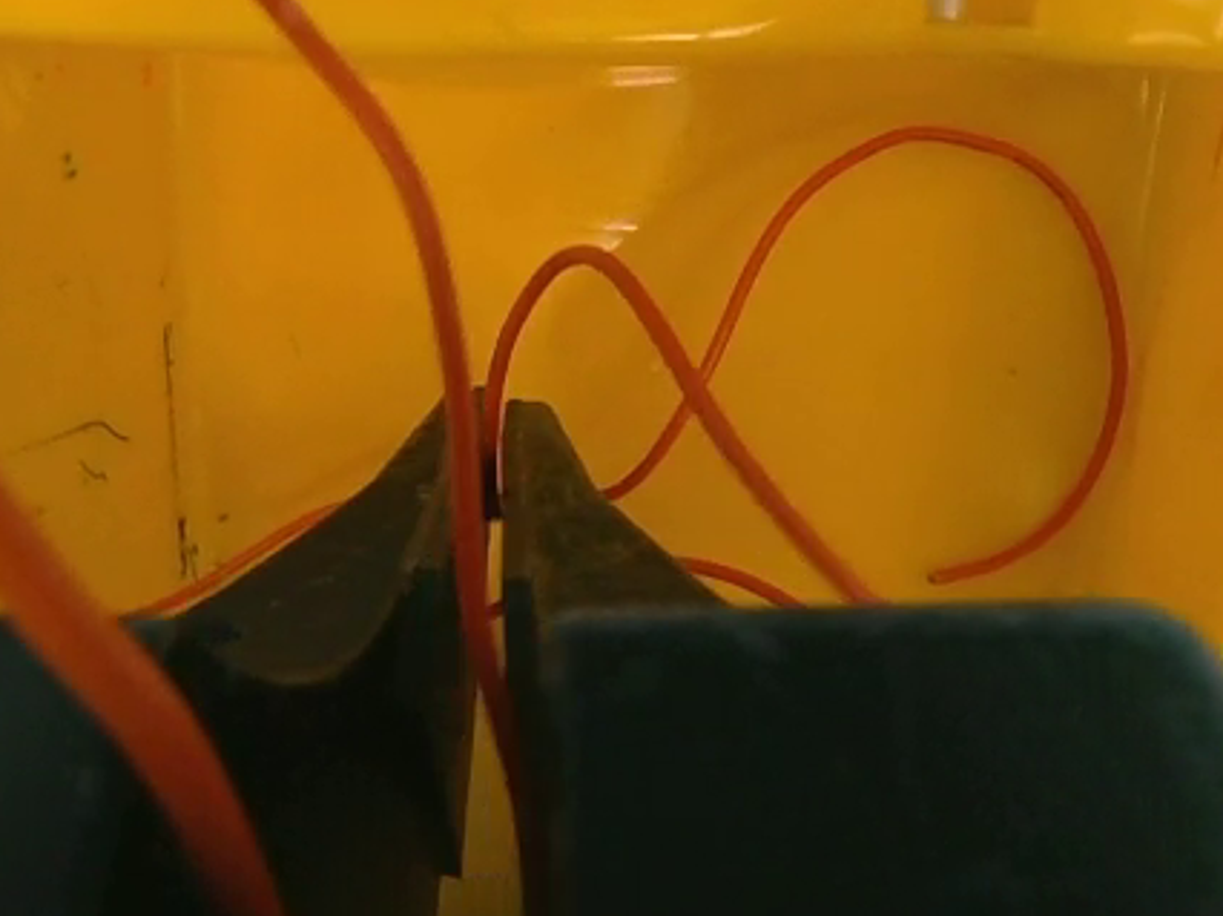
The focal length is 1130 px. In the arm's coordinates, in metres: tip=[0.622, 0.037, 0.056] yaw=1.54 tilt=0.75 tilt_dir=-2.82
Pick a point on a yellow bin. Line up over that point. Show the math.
Yellow bin: at (10, 101)
Where the gripper would land: (547, 369)
Offset right in the image ≈ -0.060 m
Offset up in the image ≈ 0.041 m
Image right, in the arm's axes = (cos(yaw), sin(yaw)) = (cos(1.54), sin(1.54)) = (0.031, 1.000)
Image up, in the arm's axes = (-sin(yaw), cos(yaw)) = (-1.000, 0.031)
Move = offset right × image right + offset up × image up = -0.060 × (0.031, 1.000) + 0.041 × (-1.000, 0.031) = (-0.043, -0.059) m
New position = tip + move = (0.622, 0.037) + (-0.043, -0.059) = (0.579, -0.022) m
Distance to move = √((-0.043)² + (-0.059)²) = 0.073 m
Lined up before the move (within 0.02 m)? 0.073 ≥ 0.02, so no
